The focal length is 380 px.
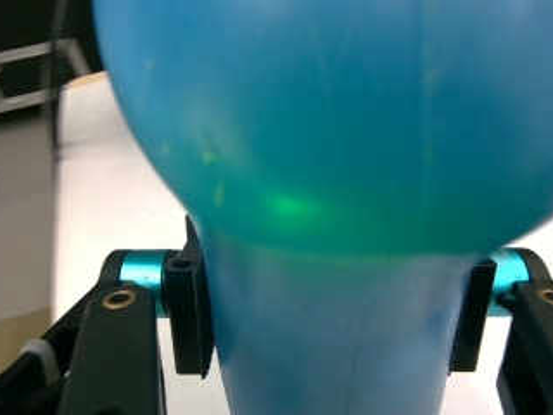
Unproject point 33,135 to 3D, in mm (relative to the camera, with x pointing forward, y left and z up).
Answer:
(1507, 991, 293)

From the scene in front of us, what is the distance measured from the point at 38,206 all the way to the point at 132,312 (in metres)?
1.34

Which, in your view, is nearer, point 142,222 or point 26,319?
point 142,222

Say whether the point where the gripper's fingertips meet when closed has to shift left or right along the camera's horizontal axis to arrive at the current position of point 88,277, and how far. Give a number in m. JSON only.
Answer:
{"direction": "left", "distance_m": 0.152}

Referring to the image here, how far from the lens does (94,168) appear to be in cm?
38.8

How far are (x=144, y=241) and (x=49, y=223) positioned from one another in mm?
1008

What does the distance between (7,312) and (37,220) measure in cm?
32.5

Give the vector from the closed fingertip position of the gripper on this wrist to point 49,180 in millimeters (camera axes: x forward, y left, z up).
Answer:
(1170, 796, 102)

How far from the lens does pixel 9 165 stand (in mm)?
1372

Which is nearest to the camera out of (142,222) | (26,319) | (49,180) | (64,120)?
(142,222)

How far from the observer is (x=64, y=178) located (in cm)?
38.1

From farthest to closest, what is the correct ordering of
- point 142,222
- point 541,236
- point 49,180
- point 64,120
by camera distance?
point 49,180, point 64,120, point 142,222, point 541,236

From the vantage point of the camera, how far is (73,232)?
1.059 feet

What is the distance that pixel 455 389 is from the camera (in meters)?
0.21

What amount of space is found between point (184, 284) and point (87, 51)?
1577mm

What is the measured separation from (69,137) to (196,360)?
1.429ft

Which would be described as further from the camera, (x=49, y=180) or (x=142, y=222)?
(x=49, y=180)

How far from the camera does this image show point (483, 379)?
208mm

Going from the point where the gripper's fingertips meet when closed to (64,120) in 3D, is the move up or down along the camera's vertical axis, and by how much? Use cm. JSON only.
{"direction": "up", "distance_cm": 12.0}

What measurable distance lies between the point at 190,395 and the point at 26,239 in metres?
1.11

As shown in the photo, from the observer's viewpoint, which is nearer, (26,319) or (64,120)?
(26,319)

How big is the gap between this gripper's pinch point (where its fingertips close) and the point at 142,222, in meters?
0.24

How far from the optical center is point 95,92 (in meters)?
0.52

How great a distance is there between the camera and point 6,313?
0.91 metres

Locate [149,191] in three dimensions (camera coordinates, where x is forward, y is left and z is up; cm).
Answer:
(35.3, 12.0, 1.6)

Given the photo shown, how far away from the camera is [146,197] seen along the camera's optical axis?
0.35 meters

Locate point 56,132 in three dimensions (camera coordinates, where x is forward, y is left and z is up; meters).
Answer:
(0.453, 0.270, 0.092)
